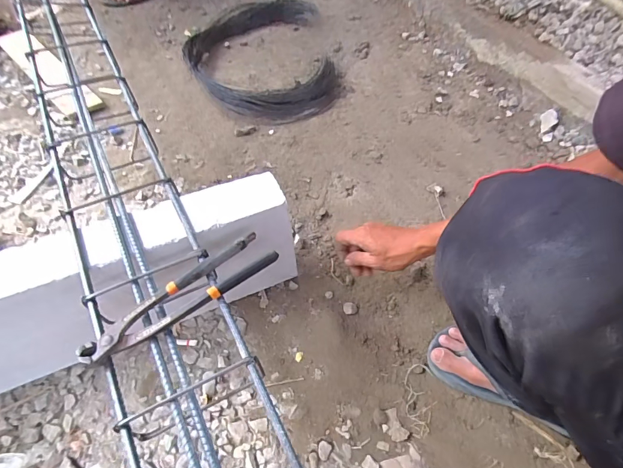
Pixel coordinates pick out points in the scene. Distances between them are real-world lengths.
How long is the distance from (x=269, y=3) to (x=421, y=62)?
0.65 meters

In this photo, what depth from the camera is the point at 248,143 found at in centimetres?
93.2

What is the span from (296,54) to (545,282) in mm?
1182

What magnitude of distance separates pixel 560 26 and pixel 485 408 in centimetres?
94.6

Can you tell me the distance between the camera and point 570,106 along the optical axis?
2.728 ft

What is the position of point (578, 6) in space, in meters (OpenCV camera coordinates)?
(0.683, -0.574, 0.921)

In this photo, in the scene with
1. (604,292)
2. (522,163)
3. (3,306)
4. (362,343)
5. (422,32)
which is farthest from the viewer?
(422,32)

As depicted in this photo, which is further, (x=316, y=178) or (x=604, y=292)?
(x=316, y=178)

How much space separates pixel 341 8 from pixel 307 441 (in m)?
1.38

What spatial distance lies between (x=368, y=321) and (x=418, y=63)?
0.82m

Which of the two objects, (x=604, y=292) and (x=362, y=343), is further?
(x=362, y=343)

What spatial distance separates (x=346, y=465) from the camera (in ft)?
1.60

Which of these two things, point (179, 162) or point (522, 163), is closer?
point (522, 163)

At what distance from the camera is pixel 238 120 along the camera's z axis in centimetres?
96.7

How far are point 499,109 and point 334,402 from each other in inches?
32.40

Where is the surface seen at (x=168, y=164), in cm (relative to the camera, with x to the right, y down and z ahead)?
(-33.6, -16.1, 92.4)

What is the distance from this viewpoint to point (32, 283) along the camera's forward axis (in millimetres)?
471

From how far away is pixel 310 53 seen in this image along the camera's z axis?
118.6 centimetres

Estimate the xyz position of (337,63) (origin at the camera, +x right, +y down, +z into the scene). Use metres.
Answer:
(0.085, -0.502, 1.136)

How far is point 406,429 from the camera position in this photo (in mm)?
504

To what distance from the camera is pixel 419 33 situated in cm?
114.7

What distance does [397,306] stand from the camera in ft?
2.07

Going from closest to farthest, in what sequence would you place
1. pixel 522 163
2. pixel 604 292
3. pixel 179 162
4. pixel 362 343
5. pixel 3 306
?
pixel 604 292 < pixel 3 306 < pixel 362 343 < pixel 522 163 < pixel 179 162
